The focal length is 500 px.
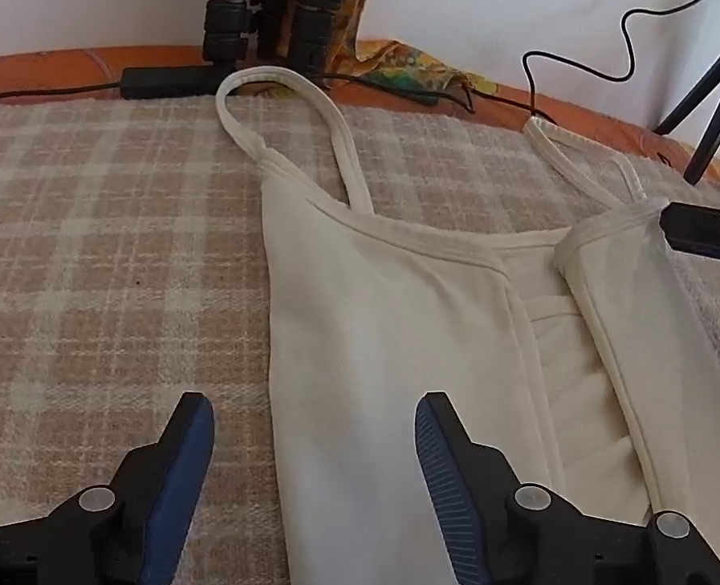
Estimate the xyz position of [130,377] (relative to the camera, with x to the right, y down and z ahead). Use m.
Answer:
(-0.069, 0.026, 0.137)

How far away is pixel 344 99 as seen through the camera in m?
0.276

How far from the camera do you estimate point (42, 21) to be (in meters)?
0.250

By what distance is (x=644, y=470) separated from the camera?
0.155 metres

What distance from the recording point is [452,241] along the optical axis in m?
0.200

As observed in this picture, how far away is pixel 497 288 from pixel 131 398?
138 millimetres

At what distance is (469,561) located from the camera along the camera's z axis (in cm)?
7.2

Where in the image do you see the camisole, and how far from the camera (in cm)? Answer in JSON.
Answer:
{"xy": [389, 354], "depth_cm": 15.6}

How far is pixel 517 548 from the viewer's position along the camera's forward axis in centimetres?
6.9

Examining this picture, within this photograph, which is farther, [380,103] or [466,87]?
[466,87]

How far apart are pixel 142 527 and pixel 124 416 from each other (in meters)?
0.070

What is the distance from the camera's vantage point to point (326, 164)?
22.7 centimetres

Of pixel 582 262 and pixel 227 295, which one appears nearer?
pixel 227 295

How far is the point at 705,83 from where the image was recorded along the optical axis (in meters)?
0.355

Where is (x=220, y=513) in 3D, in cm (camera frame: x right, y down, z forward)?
(-3.6, 6.0, 11.9)

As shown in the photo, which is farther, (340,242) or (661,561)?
(340,242)

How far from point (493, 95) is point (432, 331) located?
25.0 cm

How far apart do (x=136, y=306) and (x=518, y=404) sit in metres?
0.133
